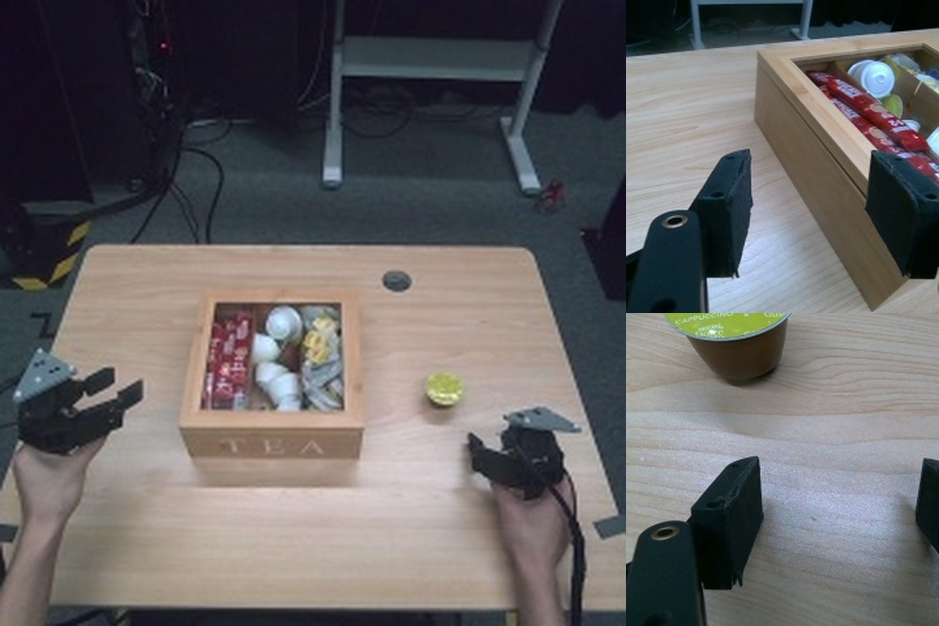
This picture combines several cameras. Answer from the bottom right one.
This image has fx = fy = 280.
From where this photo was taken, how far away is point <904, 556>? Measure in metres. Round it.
The depth is 0.09 m.
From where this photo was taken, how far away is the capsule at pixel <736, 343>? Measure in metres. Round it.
The depth is 0.11 m.
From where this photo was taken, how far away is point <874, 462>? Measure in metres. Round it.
The depth is 0.11 m.
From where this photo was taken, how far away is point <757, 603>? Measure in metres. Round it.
The depth is 0.09 m.
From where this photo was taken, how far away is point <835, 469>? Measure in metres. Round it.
The depth is 0.11 m.
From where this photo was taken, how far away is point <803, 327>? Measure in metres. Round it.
The depth is 0.16 m.
